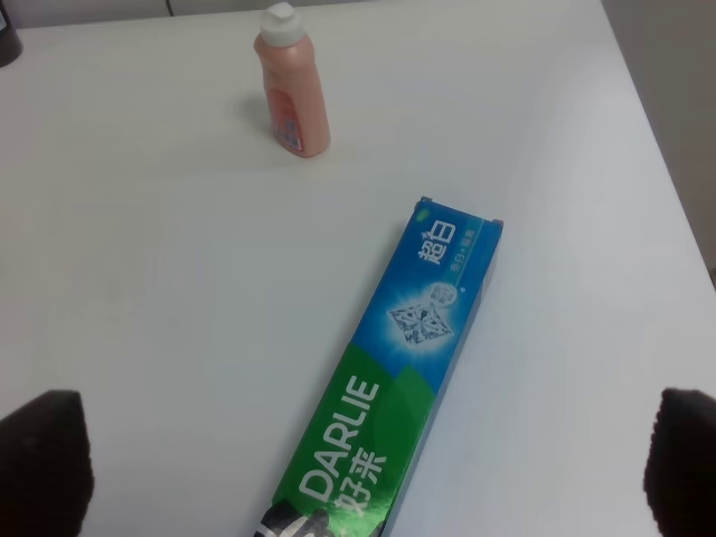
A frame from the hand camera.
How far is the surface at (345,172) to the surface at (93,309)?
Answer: 19.8 centimetres
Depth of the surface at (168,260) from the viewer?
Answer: 45.9 centimetres
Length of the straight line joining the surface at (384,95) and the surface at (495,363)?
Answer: 26.2 centimetres
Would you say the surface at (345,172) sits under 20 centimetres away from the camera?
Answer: no
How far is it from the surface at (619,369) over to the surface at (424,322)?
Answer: 11.4 centimetres
